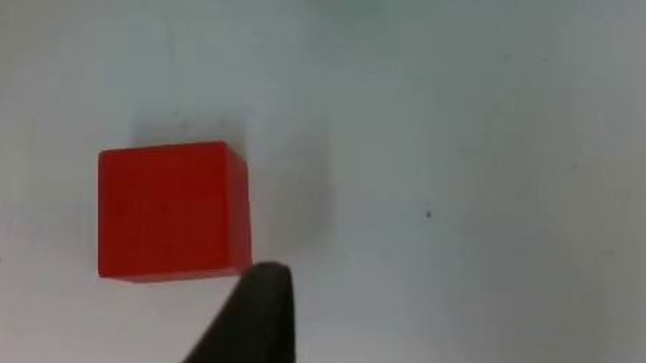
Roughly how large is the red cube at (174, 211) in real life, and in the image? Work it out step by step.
Physical size ~ 6.0 cm
Edges: (99, 215), (249, 208)
Apparent size = sqrt((249 - 99)**2 + (215 - 208)**2) = 150 px
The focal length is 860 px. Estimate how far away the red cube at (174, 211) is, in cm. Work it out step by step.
Depth = focal length * physical size / apparent size = 860 * 6.0 / 150 = 34.4 cm
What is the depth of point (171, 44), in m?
0.39
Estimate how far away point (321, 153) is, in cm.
37.0
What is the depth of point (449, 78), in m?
0.37
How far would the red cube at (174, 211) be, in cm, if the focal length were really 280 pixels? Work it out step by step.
Depth = focal length * physical size / apparent size = 280 * 6.0 / 150 = 11.2 cm
